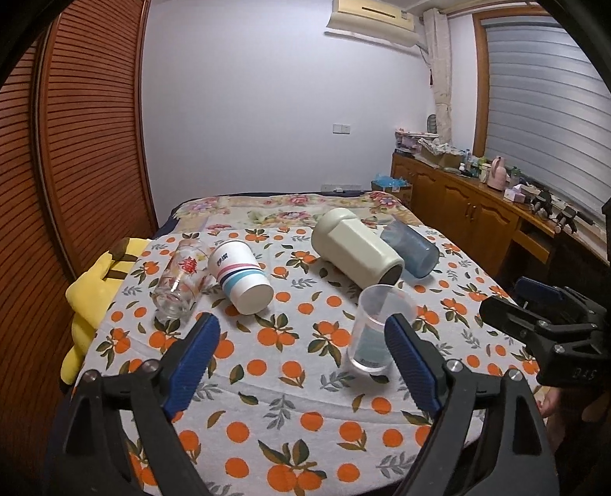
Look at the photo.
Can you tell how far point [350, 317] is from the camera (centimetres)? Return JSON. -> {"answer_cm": 30}
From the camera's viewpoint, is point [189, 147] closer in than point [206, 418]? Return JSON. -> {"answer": false}
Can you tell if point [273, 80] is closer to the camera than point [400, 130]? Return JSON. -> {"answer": true}
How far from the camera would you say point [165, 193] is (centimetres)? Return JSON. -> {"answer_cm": 203}
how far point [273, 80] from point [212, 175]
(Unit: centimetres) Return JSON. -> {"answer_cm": 105}
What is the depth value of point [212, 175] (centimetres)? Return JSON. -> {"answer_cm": 206}
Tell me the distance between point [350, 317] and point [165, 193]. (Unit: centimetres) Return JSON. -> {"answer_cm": 234}
